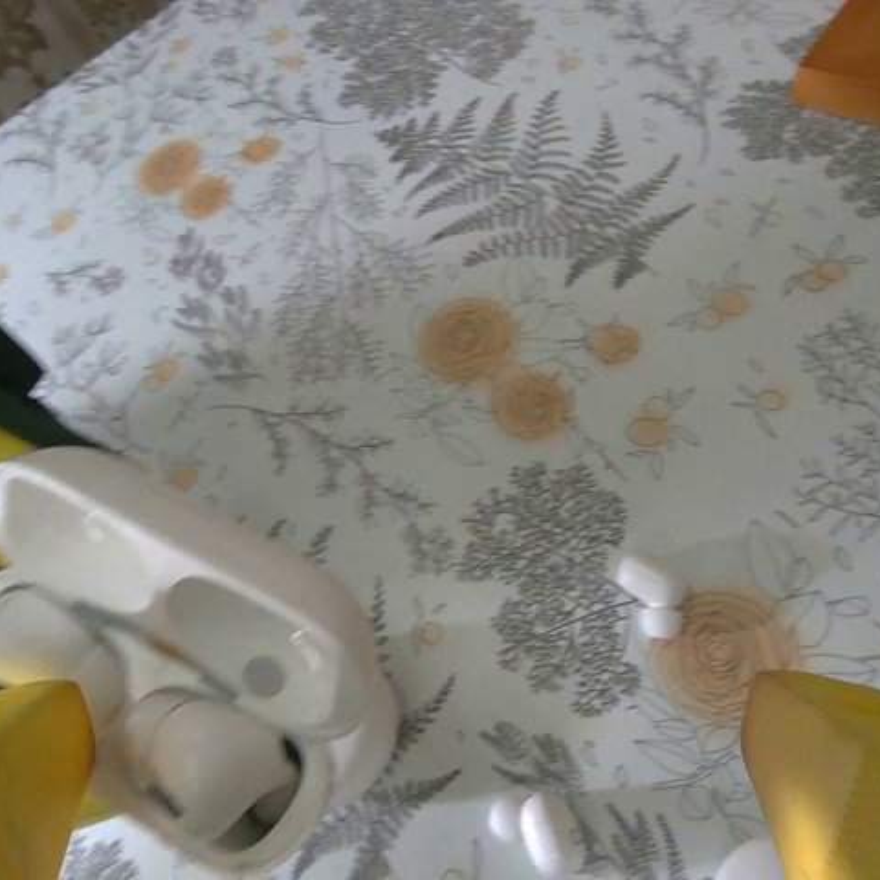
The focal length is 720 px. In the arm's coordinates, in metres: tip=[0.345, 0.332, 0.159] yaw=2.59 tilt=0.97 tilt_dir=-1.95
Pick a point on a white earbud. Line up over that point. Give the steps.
White earbud: at (209, 761)
Going straight down, the gripper lands at: (534, 779)
Offset right in the image: about -0.023 m
Offset up in the image: about -0.006 m, after correcting for the viewing angle (in raw pixels, the point is above the landing spot)
Image right, in the arm's axes = (cos(yaw), sin(yaw)) = (cos(2.59), sin(2.59)) = (-0.852, 0.524)
Image up, in the arm's axes = (-sin(yaw), cos(yaw)) = (-0.524, -0.852)
Move = offset right * image right + offset up * image up = -0.023 * (-0.852, 0.524) + (-0.006) * (-0.524, -0.852) = (0.023, -0.007) m
New position = tip + move = (0.345, 0.332) + (0.023, -0.007) = (0.368, 0.325) m
Length of the move = sqrt(0.023^2 + (-0.007)^2) = 0.024 m
Lined up before the move (within 0.02 m)? 0.024 >= 0.02, so no
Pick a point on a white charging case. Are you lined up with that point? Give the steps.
White charging case: at (206, 596)
Going straight down, the gripper lands at: (534, 779)
Offset right in the image: about -0.022 m
Offset up in the image: about 0.012 m
Image right, in the arm's axes = (cos(yaw), sin(yaw)) = (cos(2.59), sin(2.59)) = (-0.852, 0.524)
Image up, in the arm's axes = (-sin(yaw), cos(yaw)) = (-0.524, -0.852)
Move = offset right * image right + offset up * image up = -0.022 * (-0.852, 0.524) + 0.012 * (-0.524, -0.852) = (0.012, -0.022) m
New position = tip + move = (0.345, 0.332) + (0.012, -0.022) = (0.357, 0.310) m
Length of the move = sqrt(0.012^2 + (-0.022)^2) = 0.025 m
Lined up (within 0.02 m)? 0.025 >= 0.02, so no
